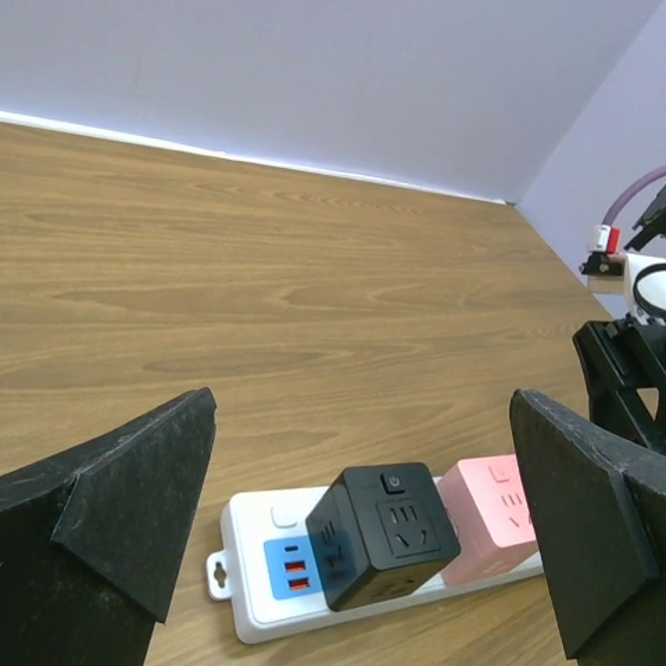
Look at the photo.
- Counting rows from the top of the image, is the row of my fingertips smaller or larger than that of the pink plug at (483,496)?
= smaller
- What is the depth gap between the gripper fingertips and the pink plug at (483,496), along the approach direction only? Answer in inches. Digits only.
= 2.1
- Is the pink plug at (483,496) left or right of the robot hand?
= right
